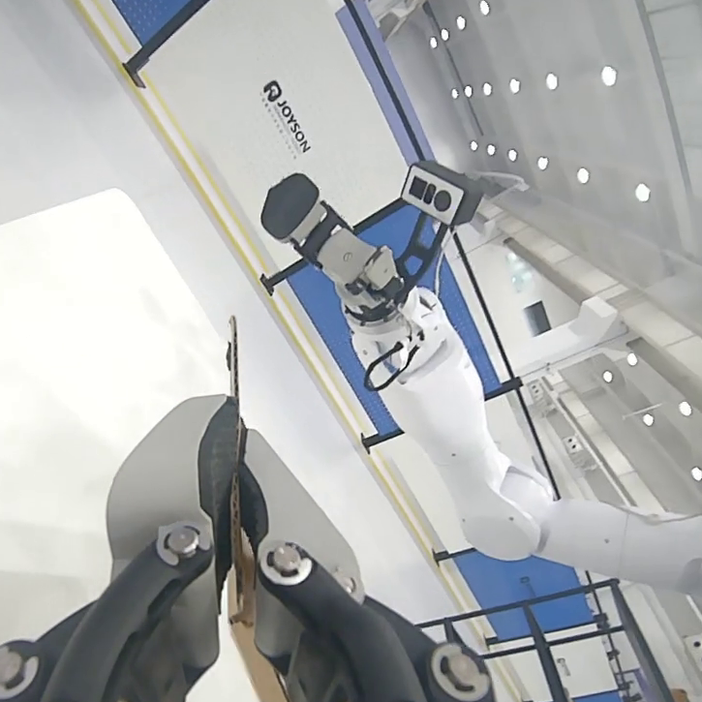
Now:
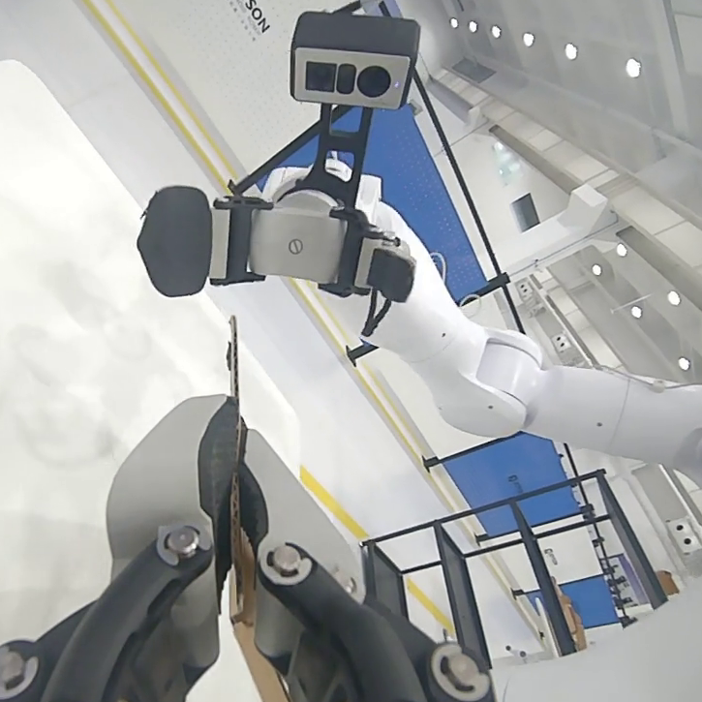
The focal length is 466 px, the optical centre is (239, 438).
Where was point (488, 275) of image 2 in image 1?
[501, 377]
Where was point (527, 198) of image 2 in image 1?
[538, 305]
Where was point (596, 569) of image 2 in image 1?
[611, 684]
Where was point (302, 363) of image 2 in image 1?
[319, 447]
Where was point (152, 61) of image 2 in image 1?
[202, 167]
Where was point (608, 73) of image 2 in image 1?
[619, 196]
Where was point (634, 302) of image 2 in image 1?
[646, 410]
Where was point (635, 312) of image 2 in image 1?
[647, 419]
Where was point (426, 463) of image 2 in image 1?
[436, 556]
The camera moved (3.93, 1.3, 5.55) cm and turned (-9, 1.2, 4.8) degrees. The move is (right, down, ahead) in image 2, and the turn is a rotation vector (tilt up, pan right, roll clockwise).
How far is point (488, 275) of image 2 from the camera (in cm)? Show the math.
Same point in image 1: (501, 377)
Lens distortion: small
Without the rotation = (501, 377) rotated by (9, -1.2, -4.8) degrees = (489, 279)
Shift in y = 279 - 275 = 4 px, too small to triangulate
Depth ≈ 317.0 cm
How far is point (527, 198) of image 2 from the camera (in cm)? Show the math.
Same point in image 1: (538, 305)
Lens distortion: too large to triangulate
Depth ≈ 501.2 cm
